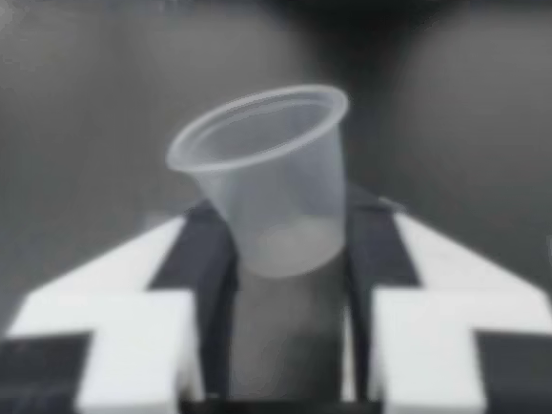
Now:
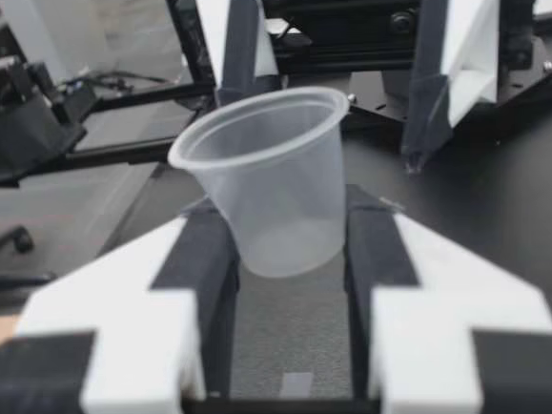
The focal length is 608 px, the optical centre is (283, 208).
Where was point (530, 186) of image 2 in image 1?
[436, 84]
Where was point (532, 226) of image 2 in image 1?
[433, 124]
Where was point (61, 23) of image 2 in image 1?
out of view
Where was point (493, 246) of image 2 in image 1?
[391, 138]
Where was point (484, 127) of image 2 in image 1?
[398, 16]
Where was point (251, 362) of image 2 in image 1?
[116, 227]
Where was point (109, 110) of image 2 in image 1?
out of view
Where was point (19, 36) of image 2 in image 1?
out of view
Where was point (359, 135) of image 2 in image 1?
[266, 2]
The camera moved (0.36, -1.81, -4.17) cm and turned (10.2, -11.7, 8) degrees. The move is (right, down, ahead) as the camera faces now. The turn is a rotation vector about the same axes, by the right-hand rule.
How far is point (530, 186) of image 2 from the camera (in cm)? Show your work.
Same point in image 1: (436, 84)
Lens distortion: small
With the camera's turn undone = (436, 84) rotated by (-10.2, 11.7, -8) degrees = (559, 159)
Parallax in x = 559 − 530 = 29 px
Pixels from centre = 559 − 283 = 276 px
Depth = (focal length × move right − pixels from centre × move ahead) / parallax = (608 × 0.36 − 276 × (-4.17)) / 29 = (218.88 − (-1150.92)) / 29 = 1369.8 / 29 = 47.2 cm
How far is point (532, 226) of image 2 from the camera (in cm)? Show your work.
Same point in image 1: (433, 124)
Lens distortion: small
With the camera's turn undone = (433, 124) rotated by (-10.2, 11.7, -8) degrees = (564, 200)
Parallax in x = 564 − 532 = 32 px
Pixels from centre = 564 − 283 = 281 px
Depth = (focal length × move right − pixels from centre × move ahead) / parallax = (608 × 0.36 − 281 × (-4.17)) / 32 = (218.88 − (-1171.77)) / 32 = 1390.65 / 32 = 43.5 cm
